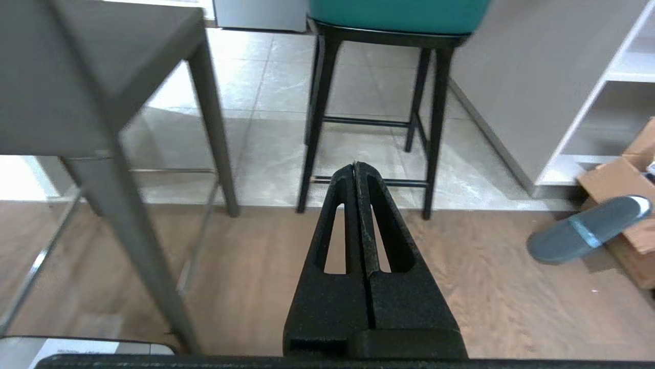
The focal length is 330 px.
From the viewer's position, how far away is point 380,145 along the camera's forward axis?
52.41 inches

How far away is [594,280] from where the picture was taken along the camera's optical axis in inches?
35.20

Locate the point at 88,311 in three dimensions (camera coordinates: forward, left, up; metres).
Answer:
(0.752, 0.552, -0.292)

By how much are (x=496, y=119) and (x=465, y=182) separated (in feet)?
0.97

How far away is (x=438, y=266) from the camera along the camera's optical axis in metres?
0.90

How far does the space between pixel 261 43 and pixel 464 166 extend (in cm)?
153.6

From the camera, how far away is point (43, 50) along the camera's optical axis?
0.862 feet

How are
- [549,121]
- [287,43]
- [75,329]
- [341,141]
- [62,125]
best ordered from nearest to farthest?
[62,125], [75,329], [549,121], [341,141], [287,43]

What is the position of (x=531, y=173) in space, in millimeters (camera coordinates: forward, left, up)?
(1044, -654, 38)

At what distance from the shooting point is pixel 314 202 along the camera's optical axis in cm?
106.3

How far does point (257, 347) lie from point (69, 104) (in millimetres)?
607

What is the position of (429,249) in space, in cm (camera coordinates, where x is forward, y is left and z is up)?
(94.3, -29.1, -18.5)

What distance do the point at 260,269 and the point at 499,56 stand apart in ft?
3.78

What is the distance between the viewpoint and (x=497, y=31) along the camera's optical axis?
49.23 inches

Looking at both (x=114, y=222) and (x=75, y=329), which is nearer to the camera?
(x=114, y=222)

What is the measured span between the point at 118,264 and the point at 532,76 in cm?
133.5

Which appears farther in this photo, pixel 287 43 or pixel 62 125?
pixel 287 43

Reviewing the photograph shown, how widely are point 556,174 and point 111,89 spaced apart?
118.6 centimetres

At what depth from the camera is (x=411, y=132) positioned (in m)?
1.23

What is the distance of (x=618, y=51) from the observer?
758 millimetres

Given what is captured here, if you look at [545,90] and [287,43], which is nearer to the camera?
[545,90]

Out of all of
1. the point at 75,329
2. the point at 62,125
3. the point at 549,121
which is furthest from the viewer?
the point at 549,121

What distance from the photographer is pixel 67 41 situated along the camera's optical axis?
275 millimetres
